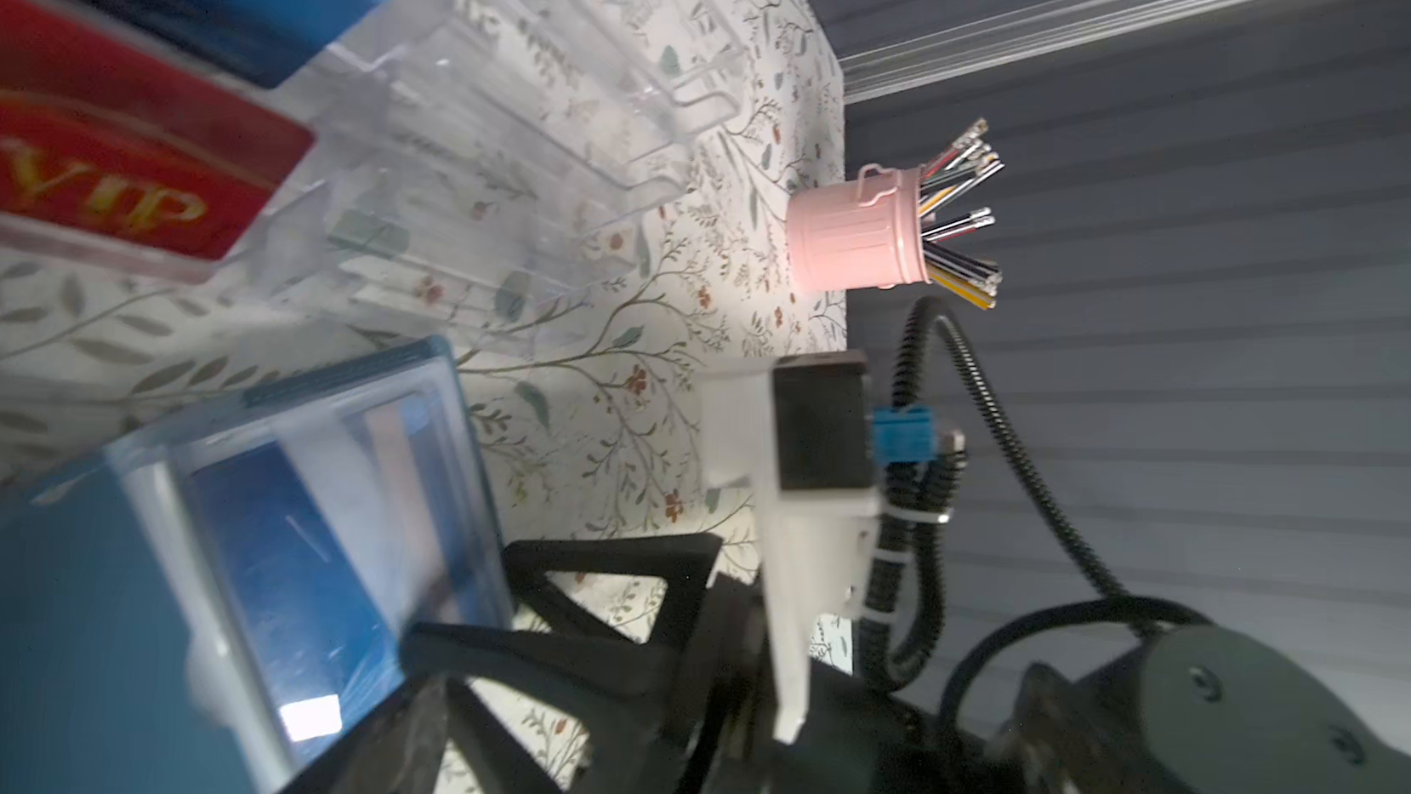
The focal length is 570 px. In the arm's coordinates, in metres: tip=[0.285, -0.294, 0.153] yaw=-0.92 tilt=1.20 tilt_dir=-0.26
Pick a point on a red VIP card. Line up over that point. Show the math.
Red VIP card: pixel (61, 128)
Going straight down, the gripper lands at: (313, 622)
Error right in the picture ≈ -0.056 m
Error up in the picture ≈ 0.094 m
Picture right, in the arm's axes = (cos(yaw), sin(yaw)) = (cos(-0.92), sin(-0.92)) = (0.606, -0.796)
Picture up, in the arm's axes = (-sin(yaw), cos(yaw)) = (0.796, 0.606)
Move = error right × picture right + error up × picture up = -0.056 × (0.606, -0.796) + 0.094 × (0.796, 0.606) = (0.041, 0.102) m
Goal = tip + move = (0.285, -0.294) + (0.041, 0.102) = (0.326, -0.192) m
Distance to move = √(0.041² + 0.102²) = 0.110 m
Already lined up (within 0.02 m)? 0.110 ≥ 0.02, so no
